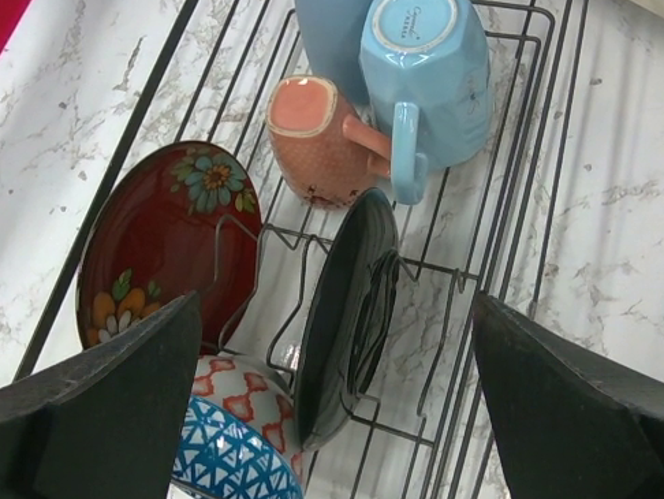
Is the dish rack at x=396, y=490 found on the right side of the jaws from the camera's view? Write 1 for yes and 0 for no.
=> 1
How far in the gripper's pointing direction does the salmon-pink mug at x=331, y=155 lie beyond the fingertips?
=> 169 mm.
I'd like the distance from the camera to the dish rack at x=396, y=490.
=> 342 mm.
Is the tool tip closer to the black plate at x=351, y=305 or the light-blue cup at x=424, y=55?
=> The black plate.
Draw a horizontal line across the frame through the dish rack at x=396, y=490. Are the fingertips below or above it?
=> Above.
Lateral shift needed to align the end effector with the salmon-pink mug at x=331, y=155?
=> Left 3 mm.
